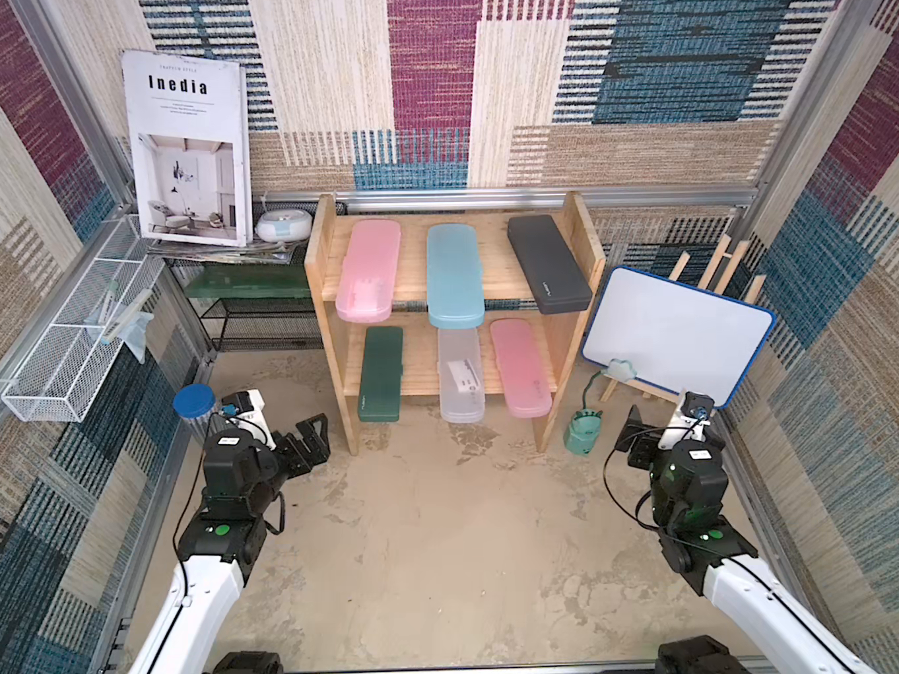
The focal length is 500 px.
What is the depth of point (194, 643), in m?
0.470
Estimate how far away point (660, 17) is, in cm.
75.0
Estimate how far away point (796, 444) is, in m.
0.906
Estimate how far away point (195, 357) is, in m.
1.241
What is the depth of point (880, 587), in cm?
74.3
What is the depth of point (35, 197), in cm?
73.8
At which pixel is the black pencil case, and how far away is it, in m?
(557, 284), 0.668 m
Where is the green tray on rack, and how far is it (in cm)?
(214, 280), 101.5 cm
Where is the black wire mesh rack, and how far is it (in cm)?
(231, 324), 120.0 cm
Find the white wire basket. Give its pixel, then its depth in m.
(60, 379), 0.719 m
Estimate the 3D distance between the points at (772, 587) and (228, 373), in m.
1.109
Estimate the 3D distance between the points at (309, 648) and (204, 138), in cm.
83.0
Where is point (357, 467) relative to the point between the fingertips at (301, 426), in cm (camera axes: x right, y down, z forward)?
6.1, 9.9, 21.0
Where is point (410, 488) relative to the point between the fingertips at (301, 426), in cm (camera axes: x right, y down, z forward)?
17.1, 13.6, 18.6
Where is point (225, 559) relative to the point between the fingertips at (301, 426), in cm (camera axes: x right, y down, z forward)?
-1.6, 12.5, -26.4
